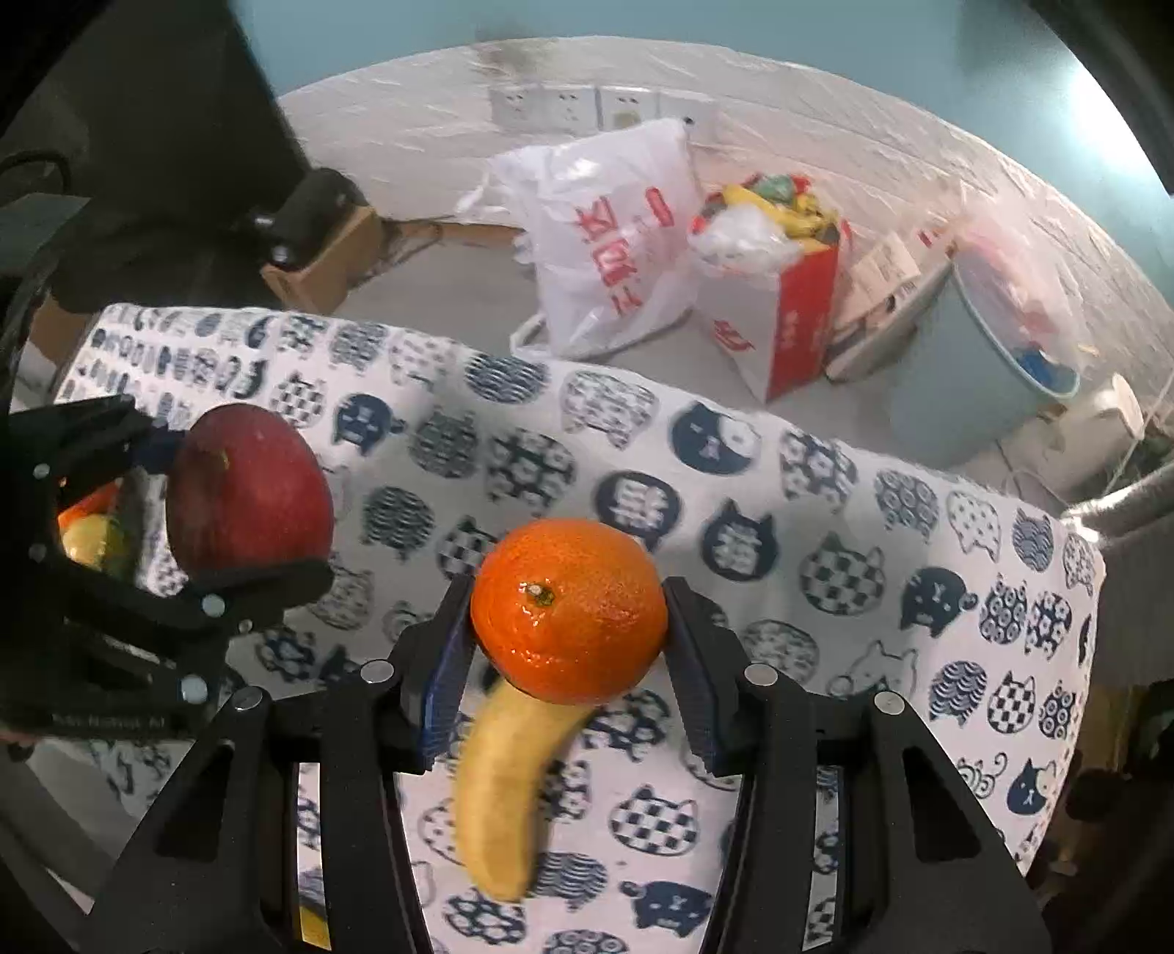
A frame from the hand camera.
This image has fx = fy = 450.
> If a background remover erased everything farther away than the nearer of the banana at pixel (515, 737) and the orange at pixel (569, 601), would the banana survive?
Options: yes | no
no
> If they were matching objects, which would take up more pixels in this wrist-camera shot, the banana or the orange at pixel (569, 601)?
Options: the banana | the orange
the orange
